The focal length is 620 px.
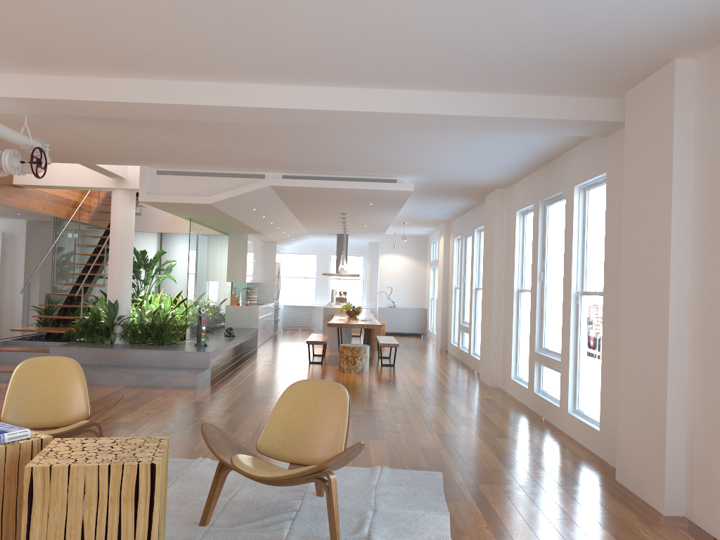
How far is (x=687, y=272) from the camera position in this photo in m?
3.82

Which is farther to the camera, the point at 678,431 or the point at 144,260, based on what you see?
the point at 144,260

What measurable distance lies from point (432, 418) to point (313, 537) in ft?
10.7

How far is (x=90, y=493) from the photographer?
2.68 m

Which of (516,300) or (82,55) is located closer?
(82,55)

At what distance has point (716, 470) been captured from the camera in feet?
11.4

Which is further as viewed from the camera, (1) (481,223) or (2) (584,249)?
(1) (481,223)

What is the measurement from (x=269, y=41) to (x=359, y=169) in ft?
12.1

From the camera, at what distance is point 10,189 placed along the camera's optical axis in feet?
28.8

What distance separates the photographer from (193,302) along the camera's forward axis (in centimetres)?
997

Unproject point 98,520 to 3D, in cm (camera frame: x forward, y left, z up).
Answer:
(269, 113, -108)

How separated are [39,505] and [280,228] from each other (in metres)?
9.94

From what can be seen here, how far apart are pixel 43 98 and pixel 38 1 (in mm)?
1415

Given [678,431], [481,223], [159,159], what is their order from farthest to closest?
[481,223]
[159,159]
[678,431]

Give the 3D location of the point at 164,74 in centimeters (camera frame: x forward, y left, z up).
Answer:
(449, 140, 141)

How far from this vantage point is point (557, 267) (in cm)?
650

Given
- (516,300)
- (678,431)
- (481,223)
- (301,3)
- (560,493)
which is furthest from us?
(481,223)

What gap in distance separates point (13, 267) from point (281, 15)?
10.7 metres

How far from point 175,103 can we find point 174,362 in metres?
4.47

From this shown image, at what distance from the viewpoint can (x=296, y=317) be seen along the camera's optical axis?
57.5ft

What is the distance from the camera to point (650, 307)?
4.06 meters

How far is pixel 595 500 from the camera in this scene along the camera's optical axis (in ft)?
13.1

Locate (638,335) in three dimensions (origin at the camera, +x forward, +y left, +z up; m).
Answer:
(4.21, -1.88, -0.44)
